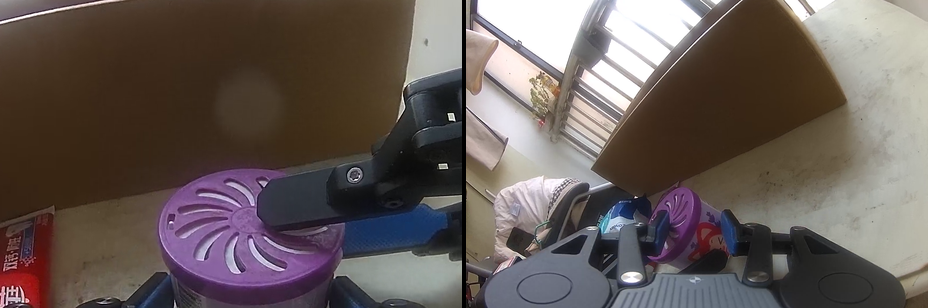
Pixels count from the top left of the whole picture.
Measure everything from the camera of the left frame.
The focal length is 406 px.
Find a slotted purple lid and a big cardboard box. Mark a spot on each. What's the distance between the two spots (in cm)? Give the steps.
Slotted purple lid: pixel (230, 233), depth: about 12.8 cm
Big cardboard box: pixel (122, 104), depth: about 23.0 cm
Gap across the image: about 9.7 cm
Depth gap = 23.0 - 12.8 = 10.2 cm
Distance = sqrt(gap across the image^2 + depth gap^2) = sqrt(9.7^2 + 10.2^2) = 14.1 cm
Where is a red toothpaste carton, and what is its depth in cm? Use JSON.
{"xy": [21, 265], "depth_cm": 18.2}
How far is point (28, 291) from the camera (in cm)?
16.7
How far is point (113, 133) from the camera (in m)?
0.24
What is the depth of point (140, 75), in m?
0.22
